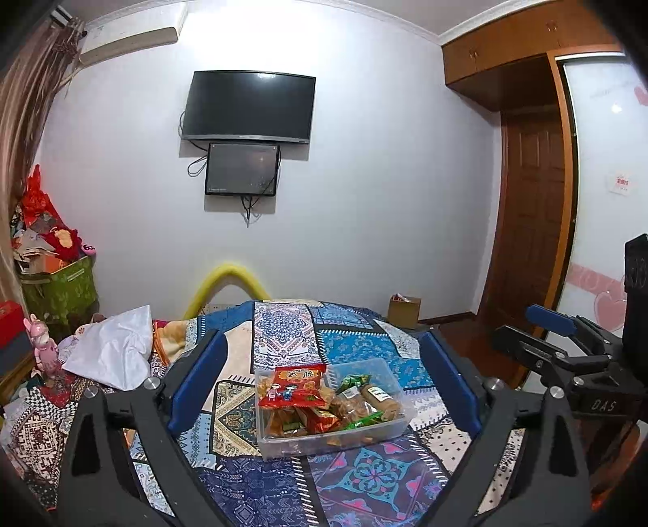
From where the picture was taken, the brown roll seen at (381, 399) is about three hundred seventy-four millimetres away.
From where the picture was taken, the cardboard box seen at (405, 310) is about one thousand four hundred sixty-five millimetres away.
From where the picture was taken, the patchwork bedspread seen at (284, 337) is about six hundred sixteen millimetres away.
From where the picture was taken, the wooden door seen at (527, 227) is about one thousand four hundred ninety-eight millimetres away.
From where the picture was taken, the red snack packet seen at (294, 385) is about three hundred thirty-seven millimetres away.
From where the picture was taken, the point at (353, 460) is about three hundred one millimetres away.
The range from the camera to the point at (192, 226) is one thousand two hundred seventy-four millimetres.
